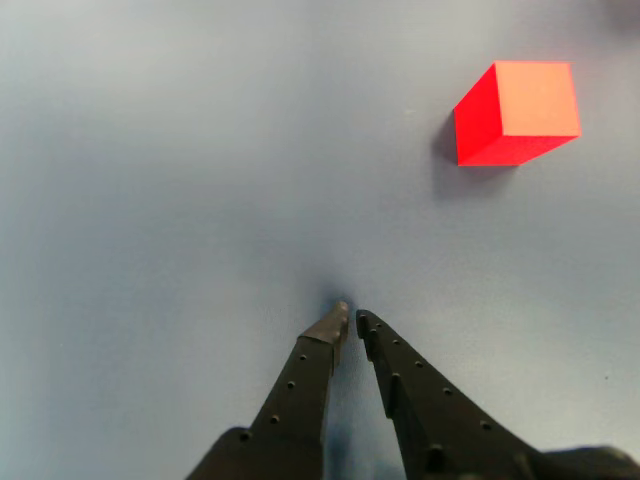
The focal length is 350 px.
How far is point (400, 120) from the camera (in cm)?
16.2
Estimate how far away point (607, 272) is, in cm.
14.9
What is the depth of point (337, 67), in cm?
16.6
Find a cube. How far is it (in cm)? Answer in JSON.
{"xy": [518, 114], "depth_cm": 12.3}
